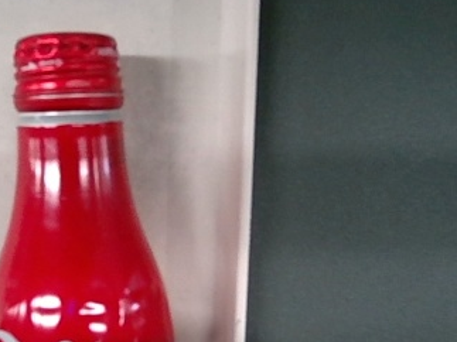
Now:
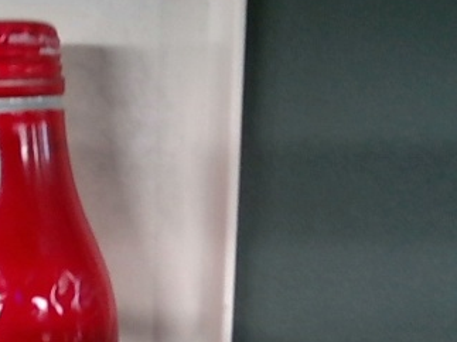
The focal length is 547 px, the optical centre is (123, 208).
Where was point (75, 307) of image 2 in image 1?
moved
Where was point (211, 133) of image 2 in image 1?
[223, 146]
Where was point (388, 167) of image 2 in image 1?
[402, 179]
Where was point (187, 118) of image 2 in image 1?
[199, 130]
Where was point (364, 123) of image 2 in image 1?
[377, 135]
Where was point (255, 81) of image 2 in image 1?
[267, 93]
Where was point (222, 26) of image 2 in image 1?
[235, 39]
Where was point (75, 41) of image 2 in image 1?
hidden
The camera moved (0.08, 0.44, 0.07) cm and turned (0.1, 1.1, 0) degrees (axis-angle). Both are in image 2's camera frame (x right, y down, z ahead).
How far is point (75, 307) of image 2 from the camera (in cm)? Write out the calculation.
Same point in image 1: it moved, so can't triangulate
Depth by eye ≈ 13.2 cm
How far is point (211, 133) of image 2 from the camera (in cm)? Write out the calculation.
Same point in image 1: (223, 146)
Lens distortion: small
Without the rotation = (223, 146) rotated by (-0.1, -1.1, 0) degrees = (212, 147)
Disparity in y = 147 - 133 = 14 px
Pixels from centre = 147 - 208 = -61 px
Depth = (focal length · move down - pixels from centre · move ahead) / disparity = (547 · 0.44 - (-61) · 0.07) / 14 = (240.68 - (-4.27)) / 14 = 244.95 / 14 = 17.5 cm
